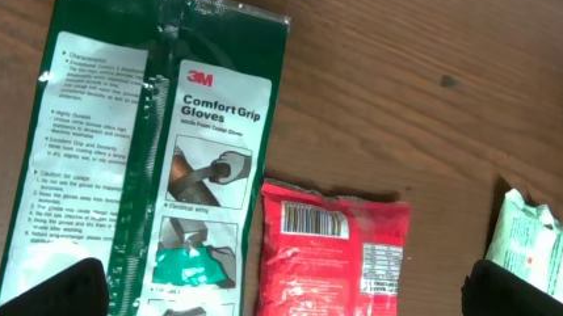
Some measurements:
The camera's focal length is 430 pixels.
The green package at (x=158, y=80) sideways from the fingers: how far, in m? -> left 0.073 m
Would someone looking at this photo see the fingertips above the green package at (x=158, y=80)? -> no
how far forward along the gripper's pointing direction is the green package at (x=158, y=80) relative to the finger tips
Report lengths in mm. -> 169 mm
